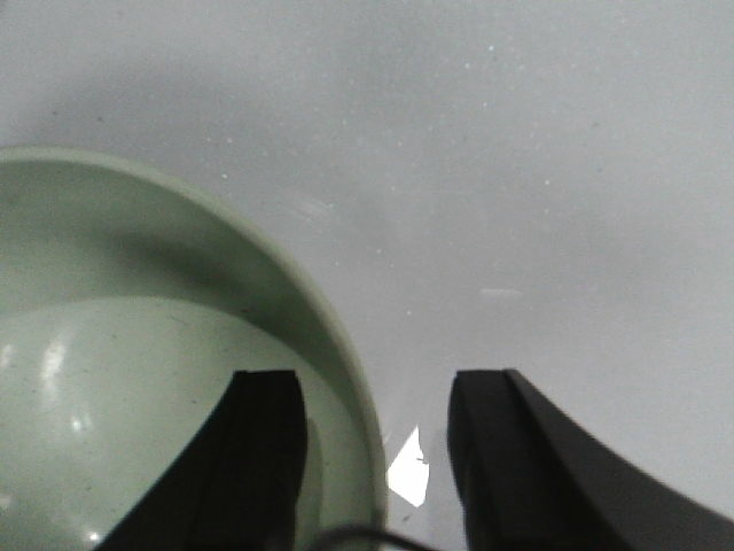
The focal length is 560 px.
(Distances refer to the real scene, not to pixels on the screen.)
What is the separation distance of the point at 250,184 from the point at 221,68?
3.5 centimetres

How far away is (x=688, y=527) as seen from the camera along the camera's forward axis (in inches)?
2.62

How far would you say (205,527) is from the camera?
73 millimetres

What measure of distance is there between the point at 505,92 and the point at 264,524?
13.0 centimetres

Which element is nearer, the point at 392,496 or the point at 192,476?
the point at 192,476

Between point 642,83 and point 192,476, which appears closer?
point 192,476

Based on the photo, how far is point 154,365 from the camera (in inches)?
6.42

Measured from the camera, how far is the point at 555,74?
0.519 ft

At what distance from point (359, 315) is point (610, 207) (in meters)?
0.078

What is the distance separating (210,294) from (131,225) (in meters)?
0.028

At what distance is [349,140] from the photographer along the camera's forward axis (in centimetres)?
16.5

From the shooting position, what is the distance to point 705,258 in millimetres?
158

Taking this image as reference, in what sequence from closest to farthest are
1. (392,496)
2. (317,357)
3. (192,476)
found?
(192,476)
(317,357)
(392,496)

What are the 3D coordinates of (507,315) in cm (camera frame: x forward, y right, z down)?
(16.5, 4.2, 1.5)

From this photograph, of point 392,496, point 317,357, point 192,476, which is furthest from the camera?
point 392,496

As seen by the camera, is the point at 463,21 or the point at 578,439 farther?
the point at 463,21

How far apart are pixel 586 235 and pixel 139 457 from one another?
14.3cm

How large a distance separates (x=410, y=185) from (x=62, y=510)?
135mm

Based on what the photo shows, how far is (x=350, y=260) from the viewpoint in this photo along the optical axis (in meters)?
0.167

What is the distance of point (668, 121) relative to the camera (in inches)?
6.15

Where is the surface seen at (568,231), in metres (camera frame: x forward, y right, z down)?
(0.161, 0.058, -0.009)

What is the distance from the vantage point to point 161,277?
15.4 cm

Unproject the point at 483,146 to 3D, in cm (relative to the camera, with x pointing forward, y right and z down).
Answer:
(16.2, 3.4, -3.3)
